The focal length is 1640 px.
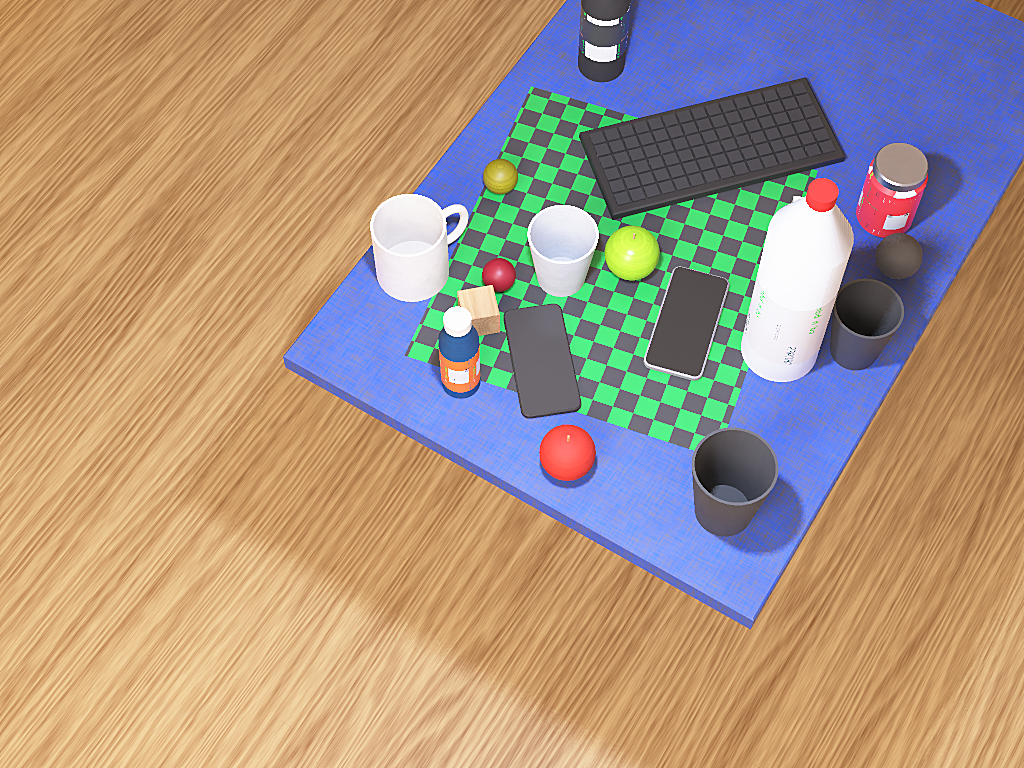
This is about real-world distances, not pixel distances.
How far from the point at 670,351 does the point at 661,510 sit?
197mm

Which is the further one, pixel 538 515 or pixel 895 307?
pixel 538 515

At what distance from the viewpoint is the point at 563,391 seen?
6.106ft

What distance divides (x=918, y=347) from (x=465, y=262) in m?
1.135

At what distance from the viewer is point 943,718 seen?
8.165 ft

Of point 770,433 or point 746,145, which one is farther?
point 746,145

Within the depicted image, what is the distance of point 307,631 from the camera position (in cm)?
255.8

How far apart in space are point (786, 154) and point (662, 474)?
0.459 meters

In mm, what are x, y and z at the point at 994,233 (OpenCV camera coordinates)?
(857, -267, 2918)

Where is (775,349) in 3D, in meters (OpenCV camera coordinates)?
(0.292, -0.038, 1.818)

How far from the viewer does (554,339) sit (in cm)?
189.4

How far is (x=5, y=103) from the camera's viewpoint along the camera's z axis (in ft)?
10.048

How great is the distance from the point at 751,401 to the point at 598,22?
1.654ft

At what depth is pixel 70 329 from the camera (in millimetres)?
2824

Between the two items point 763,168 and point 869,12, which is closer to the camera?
point 763,168

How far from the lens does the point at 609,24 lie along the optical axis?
1993mm

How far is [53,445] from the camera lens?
2.716 m
